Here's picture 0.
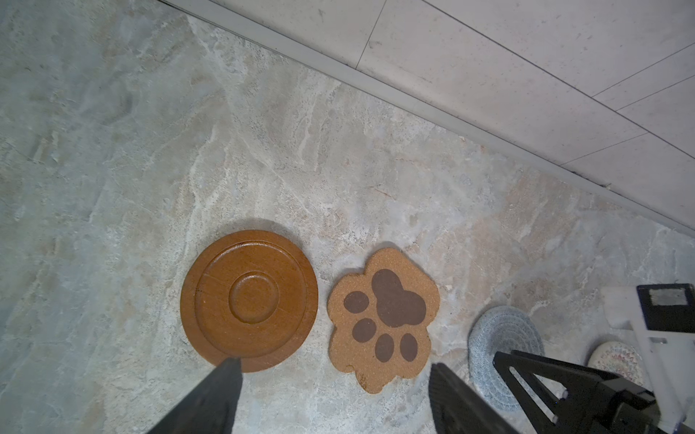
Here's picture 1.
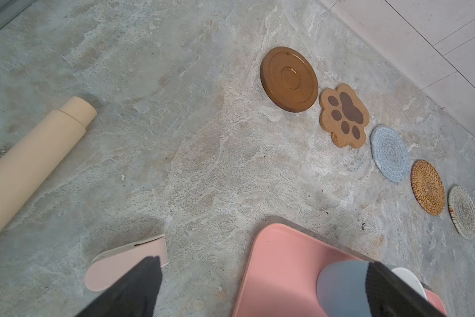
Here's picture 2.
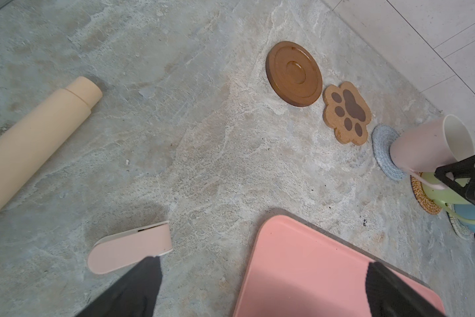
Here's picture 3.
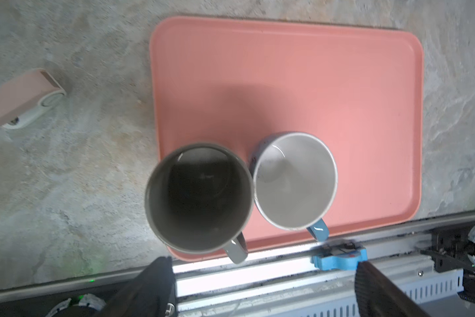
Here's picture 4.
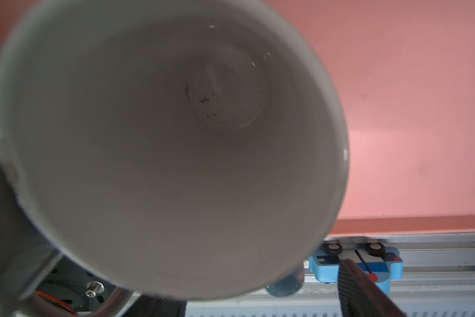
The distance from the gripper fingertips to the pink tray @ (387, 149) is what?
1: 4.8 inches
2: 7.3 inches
1

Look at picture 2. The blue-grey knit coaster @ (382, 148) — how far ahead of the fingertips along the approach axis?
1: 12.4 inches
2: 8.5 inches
1

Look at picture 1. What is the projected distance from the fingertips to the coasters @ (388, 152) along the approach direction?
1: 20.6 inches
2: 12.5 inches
2

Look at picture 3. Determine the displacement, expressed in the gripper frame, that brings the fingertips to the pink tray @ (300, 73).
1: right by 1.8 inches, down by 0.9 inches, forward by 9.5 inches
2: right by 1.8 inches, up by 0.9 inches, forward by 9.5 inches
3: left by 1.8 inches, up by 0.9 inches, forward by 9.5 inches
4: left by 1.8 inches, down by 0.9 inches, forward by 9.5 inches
2

